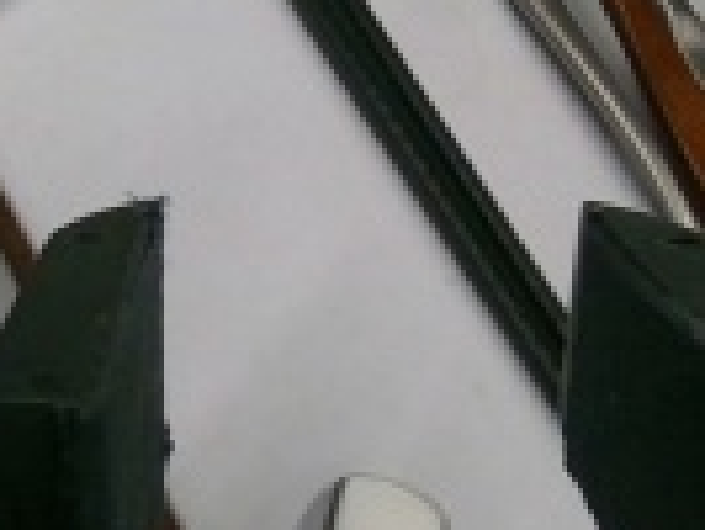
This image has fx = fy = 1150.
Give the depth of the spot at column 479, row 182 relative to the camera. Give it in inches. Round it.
It's roughly 8 inches from the lens.
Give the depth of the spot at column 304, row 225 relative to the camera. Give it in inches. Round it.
It's roughly 8 inches from the lens.
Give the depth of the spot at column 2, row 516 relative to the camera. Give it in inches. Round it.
It's roughly 3 inches from the lens.
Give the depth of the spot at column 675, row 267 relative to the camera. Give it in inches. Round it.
It's roughly 4 inches from the lens.
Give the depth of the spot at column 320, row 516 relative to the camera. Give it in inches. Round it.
It's roughly 7 inches from the lens.
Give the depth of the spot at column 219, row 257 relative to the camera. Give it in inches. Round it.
It's roughly 8 inches from the lens.
